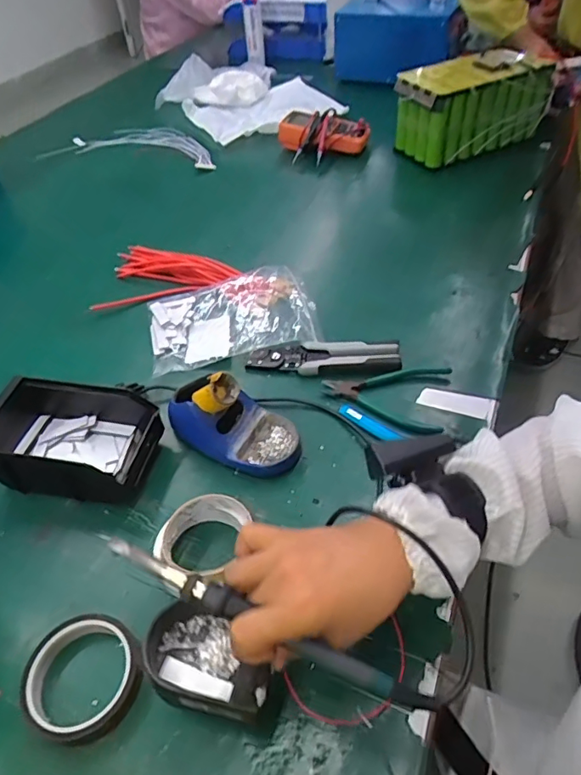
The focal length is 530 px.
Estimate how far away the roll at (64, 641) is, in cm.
43.3
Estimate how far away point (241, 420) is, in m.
0.538
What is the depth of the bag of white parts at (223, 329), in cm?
74.4
